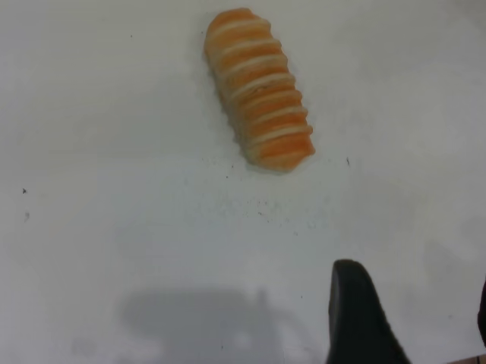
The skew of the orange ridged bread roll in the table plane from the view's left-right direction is 70 degrees.
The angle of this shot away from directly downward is 16 degrees.
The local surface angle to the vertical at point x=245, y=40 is 81 degrees.
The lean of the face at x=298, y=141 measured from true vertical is 65 degrees.
